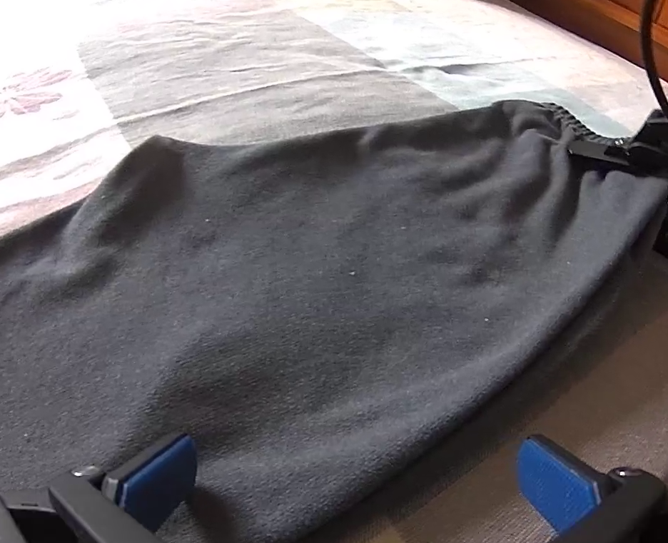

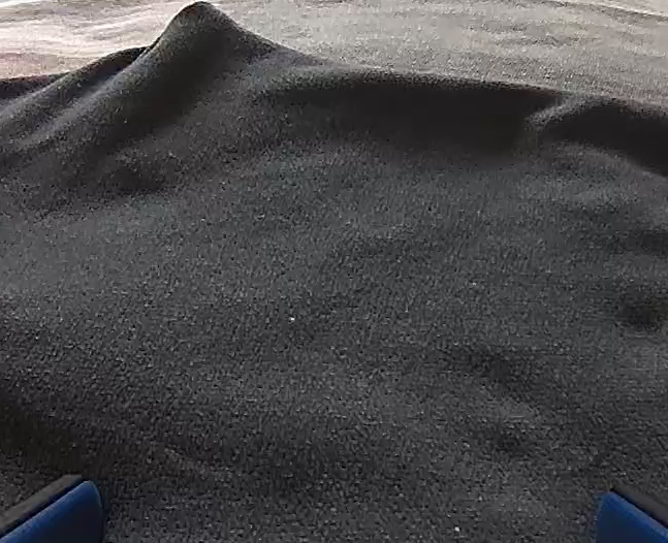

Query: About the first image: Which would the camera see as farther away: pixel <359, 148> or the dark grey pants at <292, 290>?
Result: pixel <359, 148>
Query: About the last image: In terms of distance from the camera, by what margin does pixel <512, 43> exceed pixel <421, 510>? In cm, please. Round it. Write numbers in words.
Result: fourteen centimetres
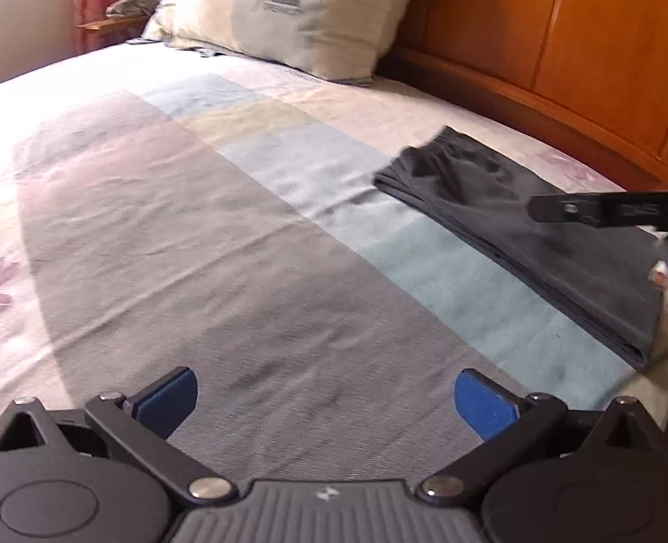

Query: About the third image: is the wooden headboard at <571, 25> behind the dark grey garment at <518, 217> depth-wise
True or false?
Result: true
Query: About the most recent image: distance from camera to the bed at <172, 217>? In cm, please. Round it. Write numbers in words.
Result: thirty-four centimetres
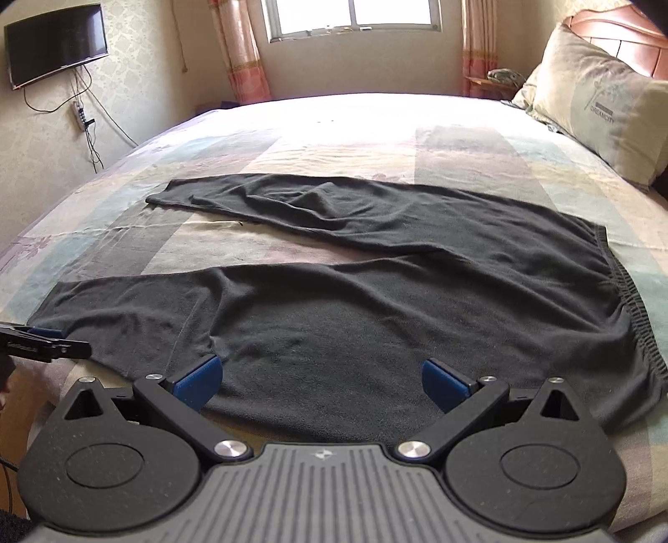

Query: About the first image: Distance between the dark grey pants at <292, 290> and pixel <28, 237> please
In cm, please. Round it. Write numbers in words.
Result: thirteen centimetres
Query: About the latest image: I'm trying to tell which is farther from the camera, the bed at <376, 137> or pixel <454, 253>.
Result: the bed at <376, 137>
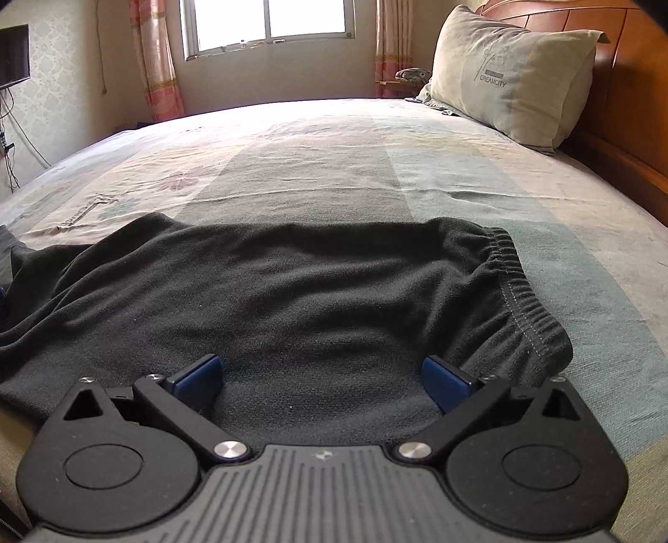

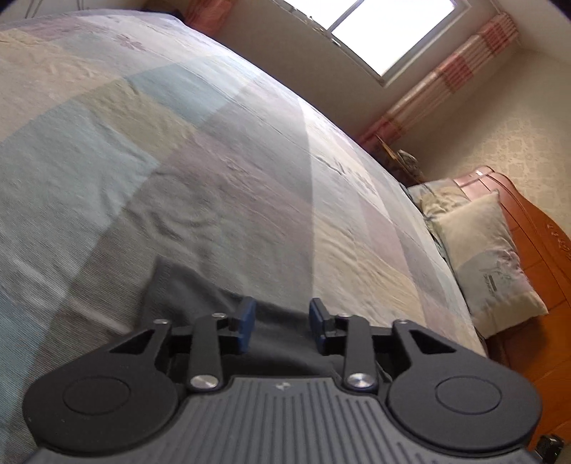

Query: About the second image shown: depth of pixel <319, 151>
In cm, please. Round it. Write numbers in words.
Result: twenty-two centimetres
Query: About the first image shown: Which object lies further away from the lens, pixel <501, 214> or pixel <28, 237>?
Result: pixel <501, 214>
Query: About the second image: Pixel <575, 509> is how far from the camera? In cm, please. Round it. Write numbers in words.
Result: fifteen centimetres
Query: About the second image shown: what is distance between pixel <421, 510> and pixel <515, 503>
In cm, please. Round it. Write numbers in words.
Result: two centimetres
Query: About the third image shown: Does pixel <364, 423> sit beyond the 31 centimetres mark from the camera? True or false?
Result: false
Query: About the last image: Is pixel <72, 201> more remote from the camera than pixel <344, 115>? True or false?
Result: false
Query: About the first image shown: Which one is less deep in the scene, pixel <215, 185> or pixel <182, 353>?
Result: pixel <182, 353>
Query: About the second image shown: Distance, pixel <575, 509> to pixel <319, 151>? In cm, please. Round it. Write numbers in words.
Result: twelve centimetres
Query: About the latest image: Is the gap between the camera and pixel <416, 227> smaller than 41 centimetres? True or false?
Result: false
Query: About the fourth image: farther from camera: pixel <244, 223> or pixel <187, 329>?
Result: pixel <244, 223>
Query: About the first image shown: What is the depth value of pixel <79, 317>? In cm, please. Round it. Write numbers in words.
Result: nineteen centimetres
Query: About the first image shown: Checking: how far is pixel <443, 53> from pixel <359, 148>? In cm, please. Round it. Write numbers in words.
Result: twenty-six centimetres
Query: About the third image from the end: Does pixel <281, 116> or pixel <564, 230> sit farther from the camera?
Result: pixel <281, 116>
